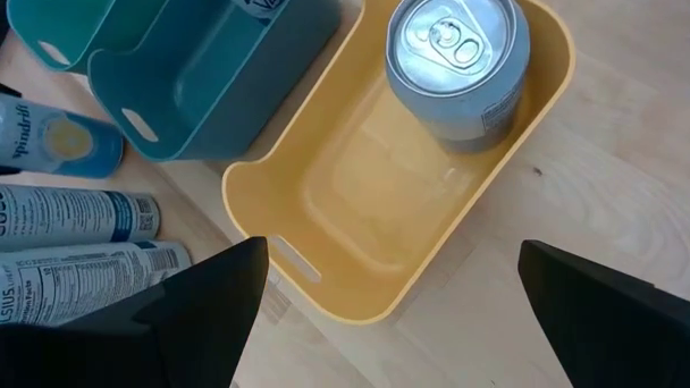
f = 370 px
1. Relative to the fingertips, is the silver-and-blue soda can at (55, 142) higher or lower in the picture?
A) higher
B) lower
A
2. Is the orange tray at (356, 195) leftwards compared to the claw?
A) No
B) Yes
B
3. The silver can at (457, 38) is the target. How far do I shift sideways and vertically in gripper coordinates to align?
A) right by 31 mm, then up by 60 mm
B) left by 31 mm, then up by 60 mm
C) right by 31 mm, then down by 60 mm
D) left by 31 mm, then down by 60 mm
A
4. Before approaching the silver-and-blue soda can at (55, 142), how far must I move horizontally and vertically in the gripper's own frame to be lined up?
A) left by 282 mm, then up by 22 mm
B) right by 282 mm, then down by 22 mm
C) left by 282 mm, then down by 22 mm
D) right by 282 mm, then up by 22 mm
C
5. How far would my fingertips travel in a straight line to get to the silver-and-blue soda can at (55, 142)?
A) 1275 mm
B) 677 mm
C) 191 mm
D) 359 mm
D
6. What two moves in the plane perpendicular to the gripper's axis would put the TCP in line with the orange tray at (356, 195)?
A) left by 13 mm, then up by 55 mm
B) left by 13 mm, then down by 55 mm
B
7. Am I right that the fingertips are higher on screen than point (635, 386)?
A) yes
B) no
A
